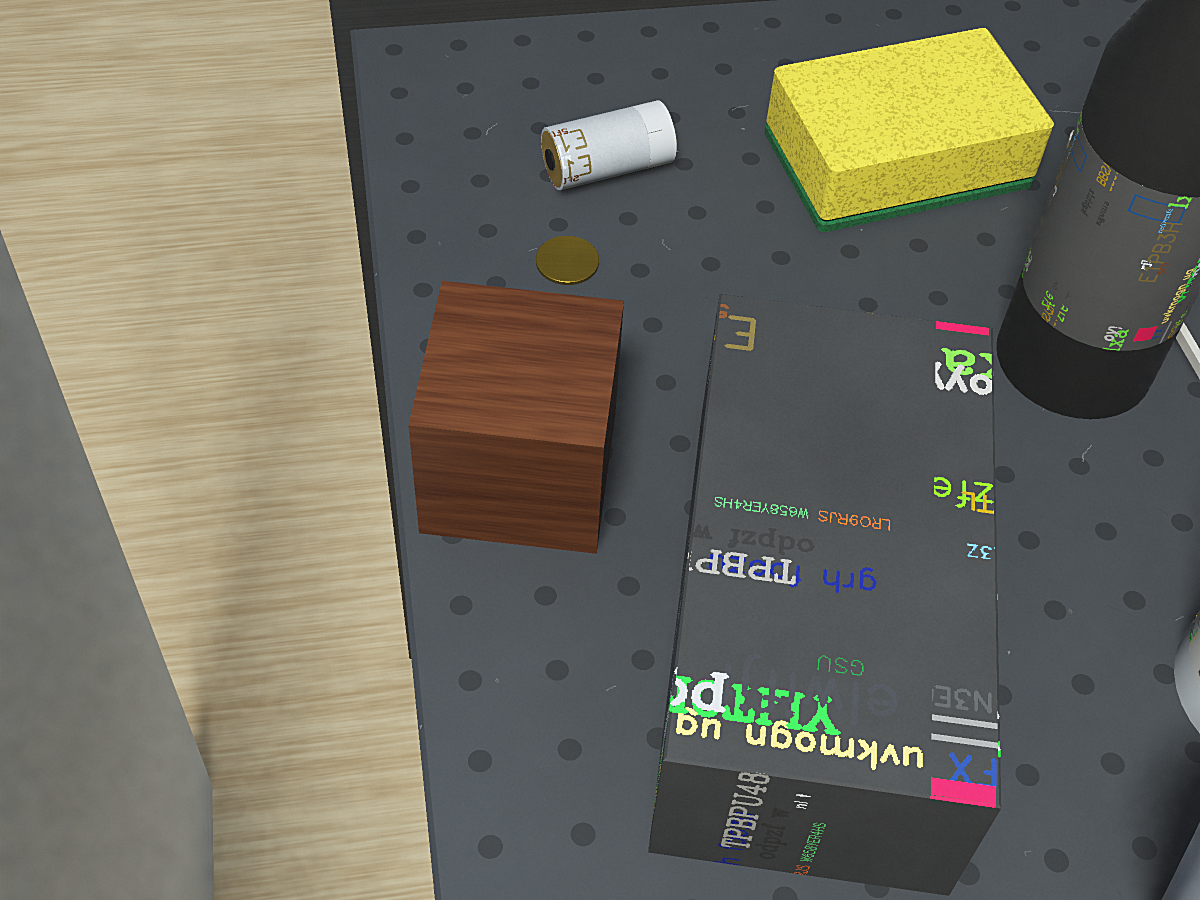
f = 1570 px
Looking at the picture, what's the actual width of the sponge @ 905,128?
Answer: 7 centimeters
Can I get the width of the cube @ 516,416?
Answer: 6 centimeters
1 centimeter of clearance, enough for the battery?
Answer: no
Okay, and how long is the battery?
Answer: 5 centimeters
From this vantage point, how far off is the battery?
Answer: 63 centimeters
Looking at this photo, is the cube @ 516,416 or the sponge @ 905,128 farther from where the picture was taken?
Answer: the sponge
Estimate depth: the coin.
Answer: 62 centimeters
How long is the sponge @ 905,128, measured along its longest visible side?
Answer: 11 centimeters
